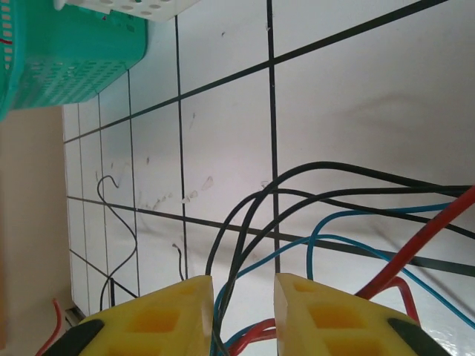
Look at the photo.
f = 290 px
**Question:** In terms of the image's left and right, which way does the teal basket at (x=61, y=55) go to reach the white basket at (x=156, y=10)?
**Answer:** right

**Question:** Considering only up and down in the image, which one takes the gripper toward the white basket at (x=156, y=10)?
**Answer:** up

